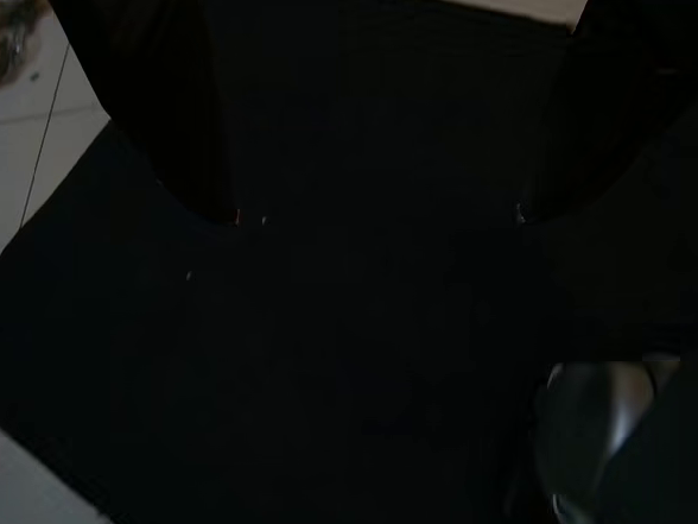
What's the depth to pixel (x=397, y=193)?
62.4 cm

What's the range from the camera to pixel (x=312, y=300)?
58.7 cm

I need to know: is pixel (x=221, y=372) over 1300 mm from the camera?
no

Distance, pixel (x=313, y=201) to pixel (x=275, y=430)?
30.2 cm

